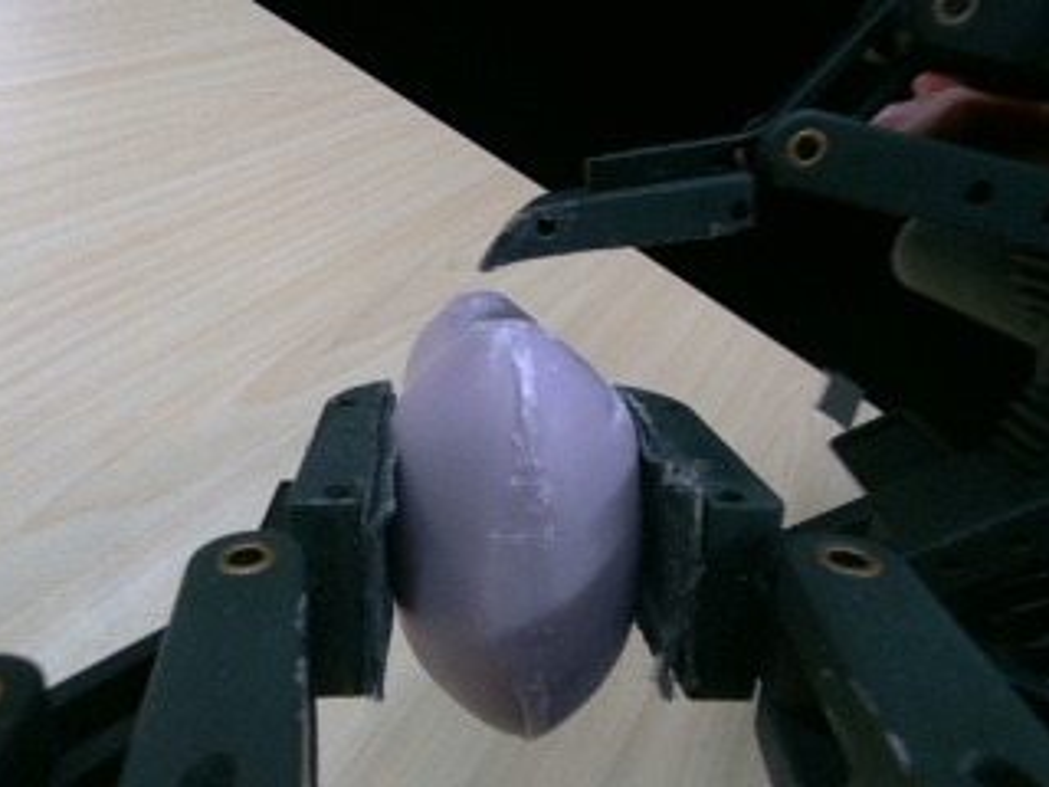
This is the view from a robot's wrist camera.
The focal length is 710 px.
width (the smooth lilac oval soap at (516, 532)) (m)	0.03
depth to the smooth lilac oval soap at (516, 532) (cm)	8
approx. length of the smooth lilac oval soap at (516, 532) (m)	0.05
